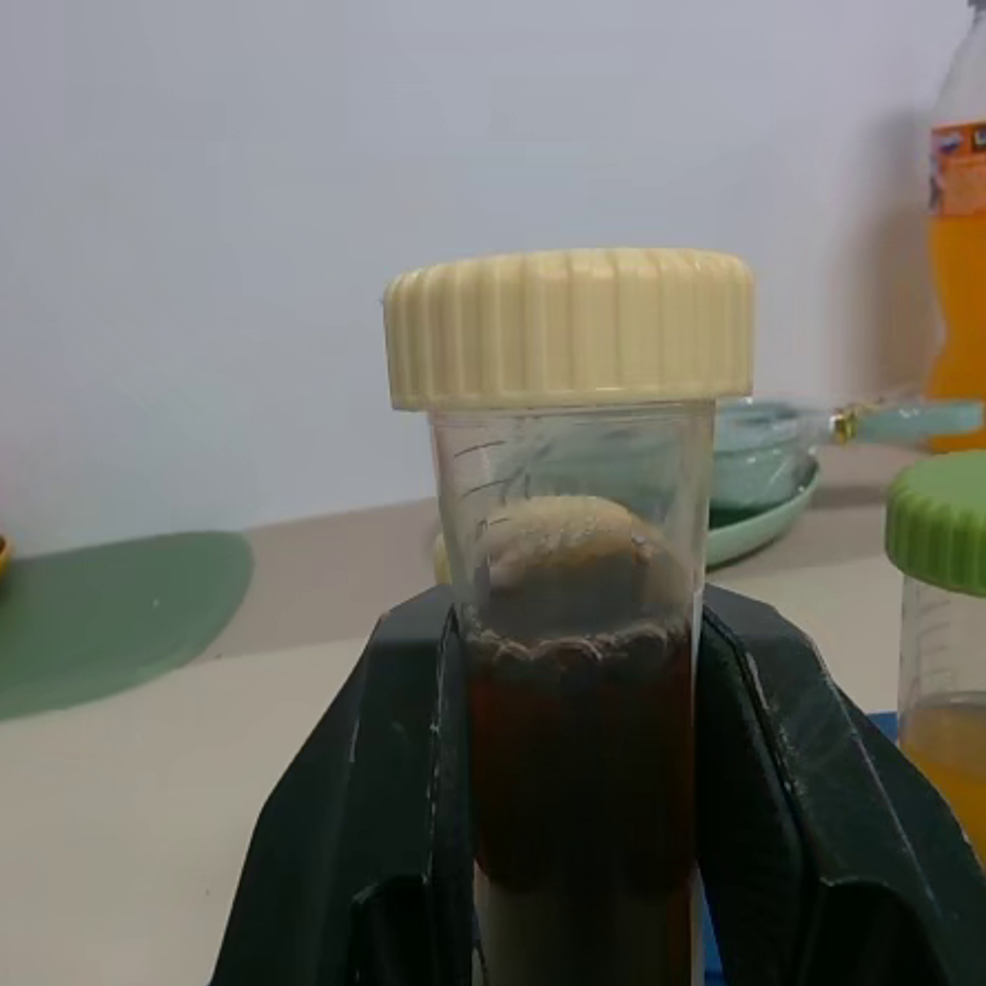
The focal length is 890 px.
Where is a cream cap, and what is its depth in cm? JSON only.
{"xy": [619, 326], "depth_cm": 6.6}
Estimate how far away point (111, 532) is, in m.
0.555
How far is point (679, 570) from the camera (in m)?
0.078
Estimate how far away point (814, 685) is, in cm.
7.2
